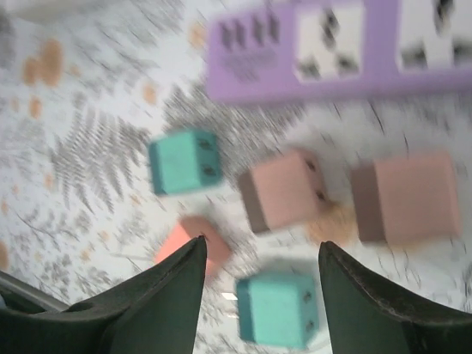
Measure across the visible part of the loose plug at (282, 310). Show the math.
Actual size ≈ 4.9 cm
Opposite edges: (239, 310), (317, 310)
Size in the image = 317 - 239 = 78 px
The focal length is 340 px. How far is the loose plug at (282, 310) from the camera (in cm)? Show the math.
Distance from the camera = focal length * actual size / size in the image = 340 * 4.9 / 78 = 21.4 cm
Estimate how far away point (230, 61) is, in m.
0.194
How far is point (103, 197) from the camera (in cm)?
31.7
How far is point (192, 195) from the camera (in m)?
0.258
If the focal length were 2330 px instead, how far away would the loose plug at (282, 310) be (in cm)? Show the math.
Distance from the camera = focal length * actual size / size in the image = 2330 * 4.9 / 78 = 146.4 cm
